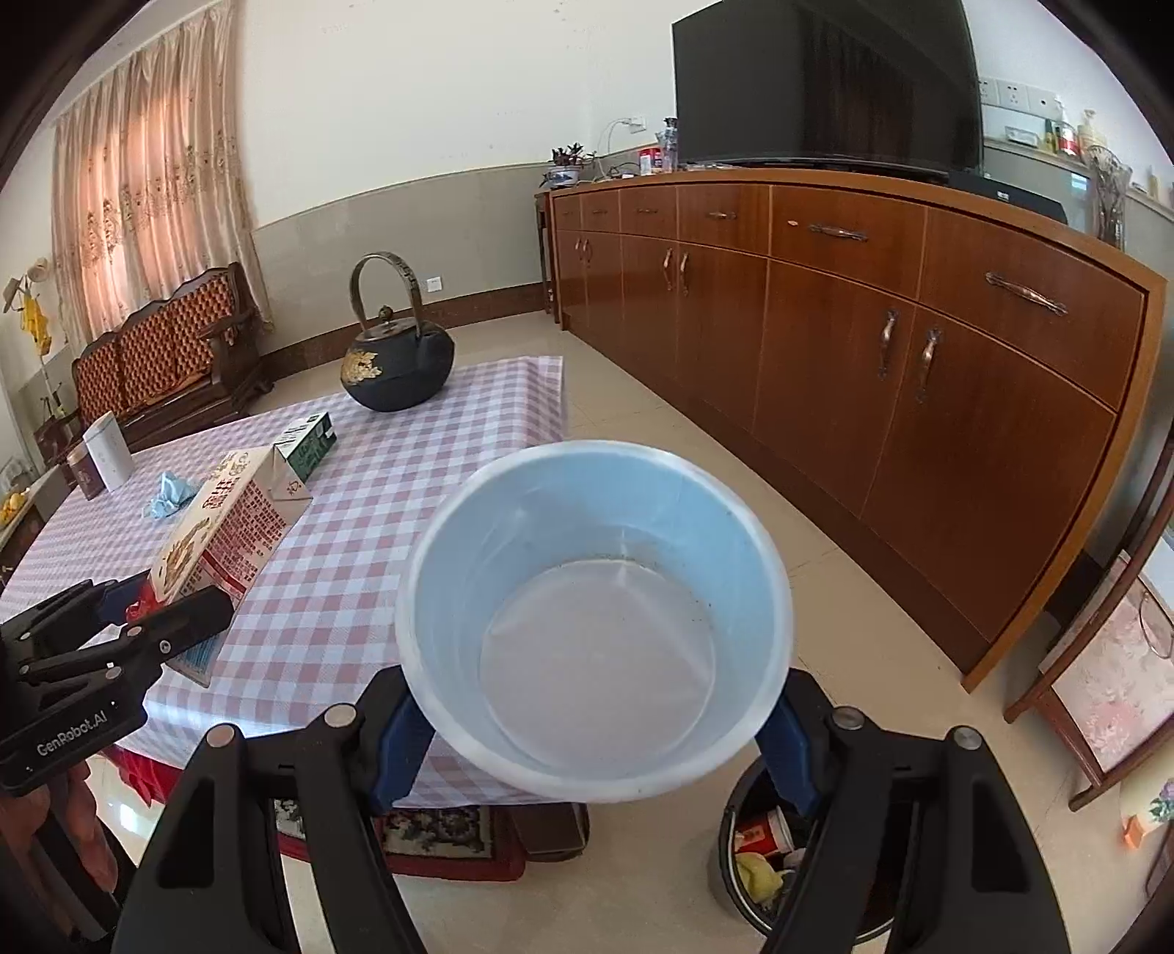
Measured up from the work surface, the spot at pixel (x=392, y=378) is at 51 mm.
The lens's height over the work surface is 199 mm.
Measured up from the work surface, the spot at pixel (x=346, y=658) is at 0 mm.
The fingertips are 92 mm off the work surface.
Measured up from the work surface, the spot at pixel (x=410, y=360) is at 65 mm.
